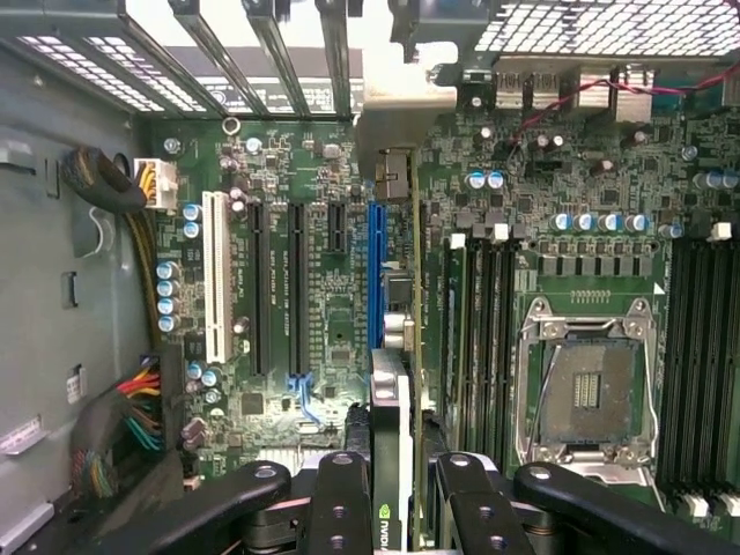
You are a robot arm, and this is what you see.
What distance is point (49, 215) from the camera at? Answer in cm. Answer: 16.8
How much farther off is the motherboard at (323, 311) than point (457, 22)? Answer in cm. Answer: 11.5
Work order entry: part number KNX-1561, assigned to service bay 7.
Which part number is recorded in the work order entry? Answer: The part number is KNX-1561.
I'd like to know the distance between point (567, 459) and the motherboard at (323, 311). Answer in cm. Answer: 15.5
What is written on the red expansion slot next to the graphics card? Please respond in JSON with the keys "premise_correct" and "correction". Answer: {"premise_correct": false, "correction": "The colored expansion slot next to the graphics card is blue, not red."}
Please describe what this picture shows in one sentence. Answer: The picture shows the inside of a computer case, with a robotic gripper in the foreground holding an upright expansion card over a circuit board with slots and a processor socket.
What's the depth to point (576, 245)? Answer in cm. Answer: 24.1
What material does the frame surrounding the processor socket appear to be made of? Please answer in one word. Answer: Metal
